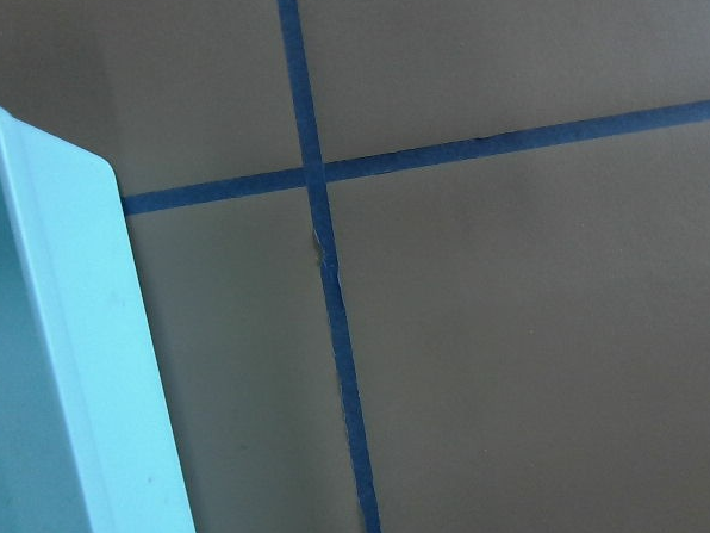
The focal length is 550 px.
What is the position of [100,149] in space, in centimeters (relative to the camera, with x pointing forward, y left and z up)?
(29.2, 13.4, 6.1)

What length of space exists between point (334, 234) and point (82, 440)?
0.149 metres

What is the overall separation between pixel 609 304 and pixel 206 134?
231 millimetres

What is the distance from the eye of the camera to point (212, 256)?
29.5 cm

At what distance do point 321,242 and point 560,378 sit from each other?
148mm

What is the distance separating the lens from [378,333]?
29.5 centimetres

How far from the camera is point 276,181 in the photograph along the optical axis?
29.1cm

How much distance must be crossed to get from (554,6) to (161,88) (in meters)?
0.207

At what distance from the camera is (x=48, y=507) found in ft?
0.996

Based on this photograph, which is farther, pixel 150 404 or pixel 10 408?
pixel 10 408

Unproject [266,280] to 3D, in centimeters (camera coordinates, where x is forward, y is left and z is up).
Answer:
(29.5, 4.7, -0.8)

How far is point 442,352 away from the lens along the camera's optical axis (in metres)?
0.295

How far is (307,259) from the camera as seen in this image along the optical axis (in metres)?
0.293

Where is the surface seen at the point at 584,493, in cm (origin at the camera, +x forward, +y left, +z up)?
(29.9, -12.5, -12.4)

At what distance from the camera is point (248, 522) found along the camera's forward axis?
0.306m

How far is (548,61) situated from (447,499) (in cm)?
23.9

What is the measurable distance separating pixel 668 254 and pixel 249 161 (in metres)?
0.226

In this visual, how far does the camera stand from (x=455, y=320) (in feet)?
0.963

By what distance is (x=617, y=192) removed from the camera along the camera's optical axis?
285 mm
